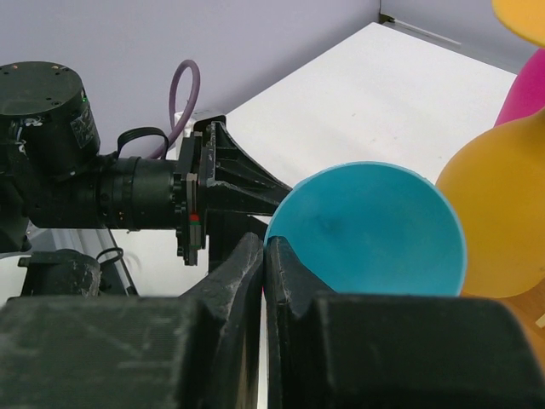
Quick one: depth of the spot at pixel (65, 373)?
1.2 in or so.
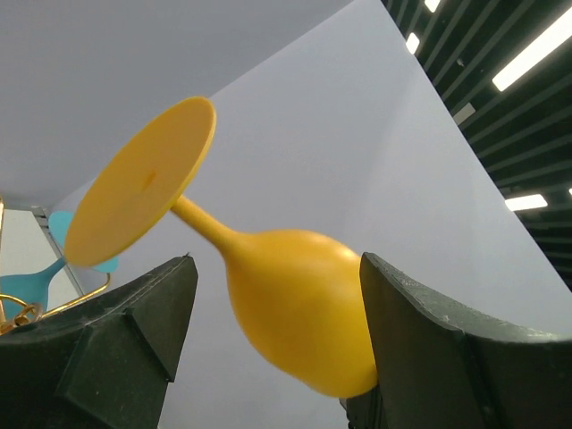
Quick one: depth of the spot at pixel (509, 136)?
100.0 in or so.
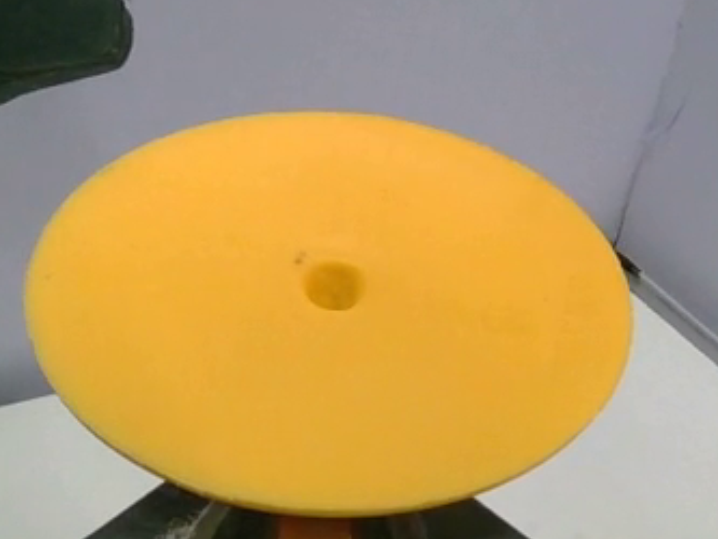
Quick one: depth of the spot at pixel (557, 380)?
3.5 in or so.
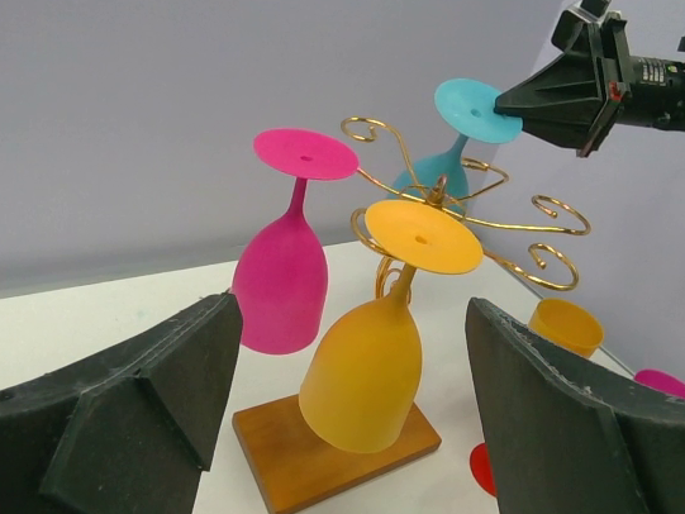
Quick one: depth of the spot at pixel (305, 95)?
28.3 in or so.
